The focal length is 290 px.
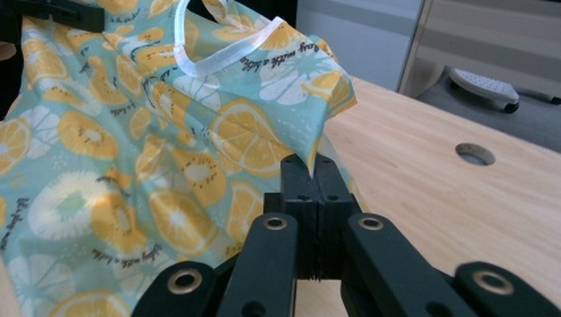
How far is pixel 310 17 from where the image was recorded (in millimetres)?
1545

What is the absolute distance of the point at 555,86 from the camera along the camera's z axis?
1.086 m

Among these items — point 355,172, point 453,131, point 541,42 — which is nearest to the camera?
point 355,172

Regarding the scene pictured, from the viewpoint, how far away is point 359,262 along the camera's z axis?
63 mm

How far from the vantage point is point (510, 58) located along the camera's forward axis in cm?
113.4

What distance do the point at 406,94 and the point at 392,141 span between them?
49.22 inches

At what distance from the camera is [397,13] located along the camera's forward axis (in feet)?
4.197

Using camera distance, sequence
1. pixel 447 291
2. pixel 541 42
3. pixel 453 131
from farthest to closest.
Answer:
pixel 541 42, pixel 453 131, pixel 447 291

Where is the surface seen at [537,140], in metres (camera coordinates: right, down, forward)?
(1.206, -0.082, 1.336)

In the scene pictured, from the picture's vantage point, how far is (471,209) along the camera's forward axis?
0.320 m

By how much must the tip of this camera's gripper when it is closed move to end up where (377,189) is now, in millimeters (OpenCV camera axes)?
(107, 31, 230)

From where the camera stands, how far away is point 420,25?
127.8 cm

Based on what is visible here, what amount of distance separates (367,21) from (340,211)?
151.7 centimetres

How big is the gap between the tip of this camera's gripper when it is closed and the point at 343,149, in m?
0.298

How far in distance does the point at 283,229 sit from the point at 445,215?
1.006 ft

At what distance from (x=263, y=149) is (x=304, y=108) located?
4.1cm

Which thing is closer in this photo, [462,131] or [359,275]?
[359,275]

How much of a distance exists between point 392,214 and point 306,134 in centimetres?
24.4

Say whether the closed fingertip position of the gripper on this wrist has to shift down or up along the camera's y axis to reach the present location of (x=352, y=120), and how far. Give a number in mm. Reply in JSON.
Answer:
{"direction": "up", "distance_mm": 66}

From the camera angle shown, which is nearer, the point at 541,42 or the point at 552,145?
the point at 541,42

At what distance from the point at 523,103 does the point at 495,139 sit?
5.211ft

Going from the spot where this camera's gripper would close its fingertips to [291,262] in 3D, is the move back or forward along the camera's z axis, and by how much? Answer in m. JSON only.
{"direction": "back", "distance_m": 0.054}

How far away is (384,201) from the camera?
32.8 cm

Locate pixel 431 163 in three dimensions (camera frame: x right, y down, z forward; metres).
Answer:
(0.201, 0.007, 0.380)

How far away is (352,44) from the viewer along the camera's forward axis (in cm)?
147.5

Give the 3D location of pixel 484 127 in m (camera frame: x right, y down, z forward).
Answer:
(0.318, -0.048, 0.443)

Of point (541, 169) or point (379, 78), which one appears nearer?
point (541, 169)
